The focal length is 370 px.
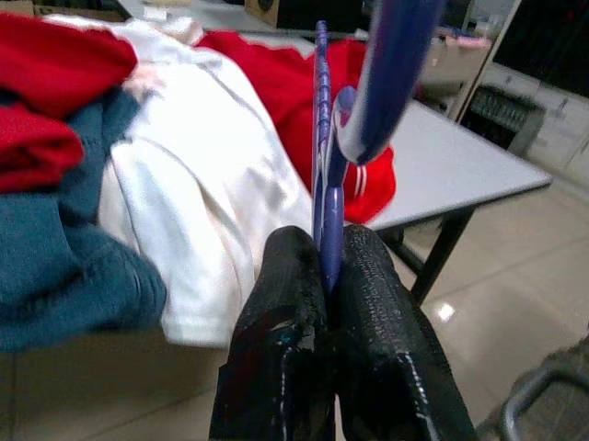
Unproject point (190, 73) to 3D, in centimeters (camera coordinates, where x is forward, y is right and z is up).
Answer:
(37.8, -10.6, 14.6)

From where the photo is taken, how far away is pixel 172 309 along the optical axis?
24.2cm

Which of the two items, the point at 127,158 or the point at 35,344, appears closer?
the point at 35,344

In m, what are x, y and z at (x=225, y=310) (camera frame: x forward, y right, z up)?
(0.246, -0.045, -0.063)

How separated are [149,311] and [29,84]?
0.17 m

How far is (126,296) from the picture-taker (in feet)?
0.68

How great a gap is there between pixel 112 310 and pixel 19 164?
98 millimetres

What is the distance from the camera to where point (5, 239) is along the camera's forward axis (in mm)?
188

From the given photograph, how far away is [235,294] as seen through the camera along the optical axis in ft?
0.82

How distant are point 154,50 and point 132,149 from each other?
203 millimetres

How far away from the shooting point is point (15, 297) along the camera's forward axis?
0.587 feet

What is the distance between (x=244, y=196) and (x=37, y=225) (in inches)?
5.24

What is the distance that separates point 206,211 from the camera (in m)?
0.26

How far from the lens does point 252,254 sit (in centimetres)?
26.8

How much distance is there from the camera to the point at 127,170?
0.876 feet

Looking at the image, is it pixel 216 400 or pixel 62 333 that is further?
pixel 62 333

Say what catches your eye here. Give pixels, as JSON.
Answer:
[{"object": "purple hanger", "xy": [323, 183]}]

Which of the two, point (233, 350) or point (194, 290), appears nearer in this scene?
point (233, 350)
